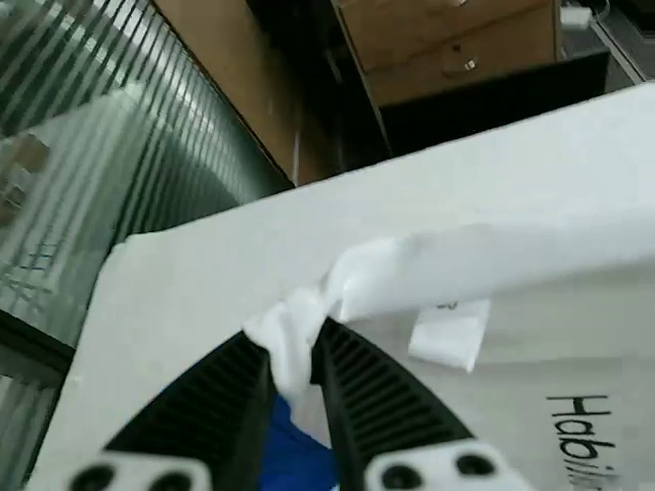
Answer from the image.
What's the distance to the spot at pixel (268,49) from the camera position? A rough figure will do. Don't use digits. One hundred seventy-eight centimetres.
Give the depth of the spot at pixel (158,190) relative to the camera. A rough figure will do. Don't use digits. One hundred two centimetres.
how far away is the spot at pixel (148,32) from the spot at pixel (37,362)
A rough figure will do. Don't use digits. Eighty-five centimetres.
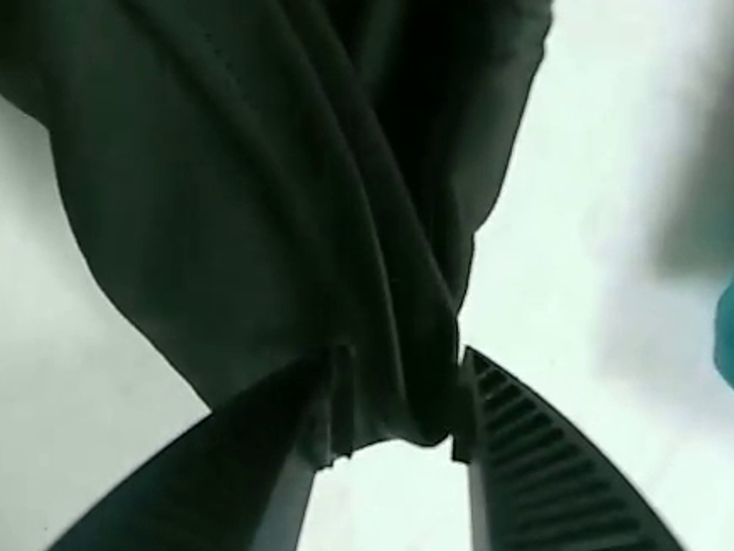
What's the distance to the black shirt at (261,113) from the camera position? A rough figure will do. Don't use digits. Thirteen centimetres.
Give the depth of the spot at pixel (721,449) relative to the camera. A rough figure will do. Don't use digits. Sixteen centimetres.
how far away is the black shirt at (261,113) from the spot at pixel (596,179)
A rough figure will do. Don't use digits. Six centimetres.
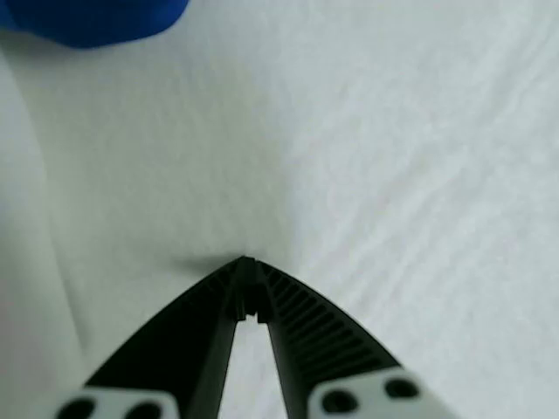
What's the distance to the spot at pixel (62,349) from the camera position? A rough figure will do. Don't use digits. Thirteen centimetres.
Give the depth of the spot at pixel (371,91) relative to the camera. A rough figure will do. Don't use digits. Twelve centimetres.
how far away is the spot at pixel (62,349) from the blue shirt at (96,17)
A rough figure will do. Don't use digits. Ten centimetres.
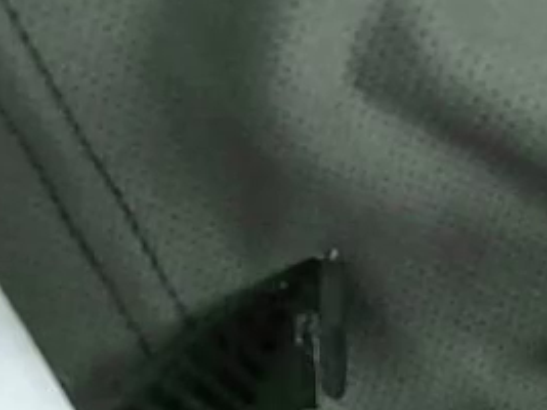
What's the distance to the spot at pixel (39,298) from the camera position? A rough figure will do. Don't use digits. Thirteen centimetres.
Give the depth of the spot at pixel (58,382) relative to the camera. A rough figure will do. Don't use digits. Thirteen centimetres.
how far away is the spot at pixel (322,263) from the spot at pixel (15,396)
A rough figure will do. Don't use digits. Five centimetres.
